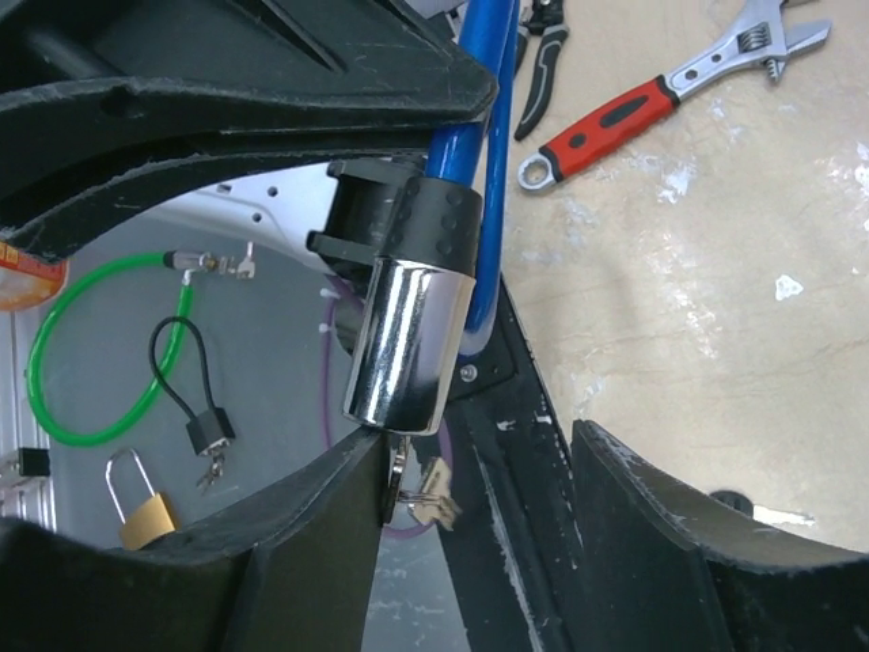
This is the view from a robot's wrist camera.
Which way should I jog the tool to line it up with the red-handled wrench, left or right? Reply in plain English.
That's right.
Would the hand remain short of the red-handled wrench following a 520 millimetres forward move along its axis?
No
